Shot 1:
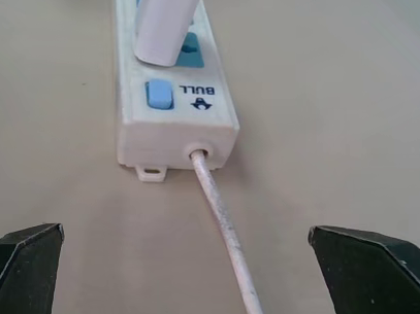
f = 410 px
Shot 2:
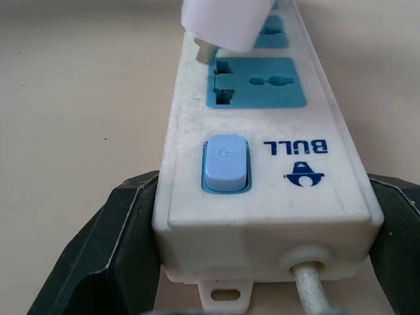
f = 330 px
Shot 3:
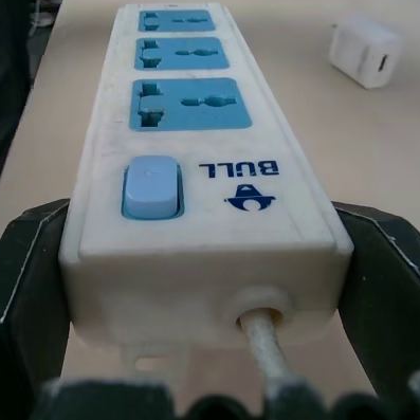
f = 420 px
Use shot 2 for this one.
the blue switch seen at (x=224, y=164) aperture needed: 1.1 centimetres
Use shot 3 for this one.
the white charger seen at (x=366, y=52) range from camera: 28.2 centimetres
